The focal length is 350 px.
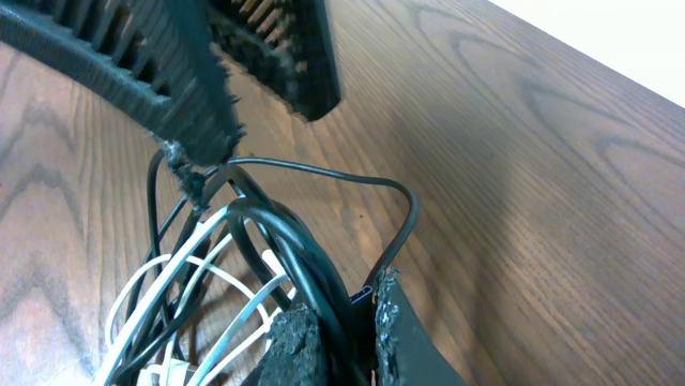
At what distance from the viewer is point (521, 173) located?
0.288 metres

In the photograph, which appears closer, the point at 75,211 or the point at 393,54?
the point at 75,211

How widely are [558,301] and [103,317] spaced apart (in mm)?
300

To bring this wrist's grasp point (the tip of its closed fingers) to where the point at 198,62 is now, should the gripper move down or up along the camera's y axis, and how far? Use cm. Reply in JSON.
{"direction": "up", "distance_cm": 5.9}

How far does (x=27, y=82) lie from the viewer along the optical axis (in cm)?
39.4

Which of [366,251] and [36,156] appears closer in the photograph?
[366,251]

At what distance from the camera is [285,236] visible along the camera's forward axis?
83mm

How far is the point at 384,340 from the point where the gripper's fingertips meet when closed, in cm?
3.6

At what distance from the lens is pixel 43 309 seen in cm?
23.4

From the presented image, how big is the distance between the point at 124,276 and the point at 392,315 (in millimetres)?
246

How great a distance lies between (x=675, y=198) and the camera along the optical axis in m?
0.268

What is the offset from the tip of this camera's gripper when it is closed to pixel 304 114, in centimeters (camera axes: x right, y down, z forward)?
(-1.1, -6.1, 2.1)

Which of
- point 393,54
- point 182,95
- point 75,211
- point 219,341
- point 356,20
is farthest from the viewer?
point 356,20

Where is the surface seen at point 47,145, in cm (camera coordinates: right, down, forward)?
(-28.1, -4.4, 33.1)

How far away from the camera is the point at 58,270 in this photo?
251mm

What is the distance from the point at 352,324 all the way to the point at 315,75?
0.073 meters

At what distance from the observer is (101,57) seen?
0.074 metres

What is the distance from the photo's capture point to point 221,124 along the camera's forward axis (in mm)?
70

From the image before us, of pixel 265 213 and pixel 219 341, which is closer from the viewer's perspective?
pixel 265 213

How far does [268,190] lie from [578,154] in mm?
268

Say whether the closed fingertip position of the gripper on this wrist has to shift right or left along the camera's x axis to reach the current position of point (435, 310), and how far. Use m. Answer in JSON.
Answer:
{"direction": "right", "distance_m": 0.062}

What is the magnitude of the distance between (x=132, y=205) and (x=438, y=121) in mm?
279

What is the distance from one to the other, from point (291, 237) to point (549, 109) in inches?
13.53

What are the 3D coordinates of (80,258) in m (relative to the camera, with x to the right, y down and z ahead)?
(-0.193, 0.050, 0.256)

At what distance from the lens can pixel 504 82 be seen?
0.362m

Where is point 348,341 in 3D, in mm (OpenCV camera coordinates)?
(2, 31, 72)

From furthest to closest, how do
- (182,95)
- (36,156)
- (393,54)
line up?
1. (393,54)
2. (36,156)
3. (182,95)
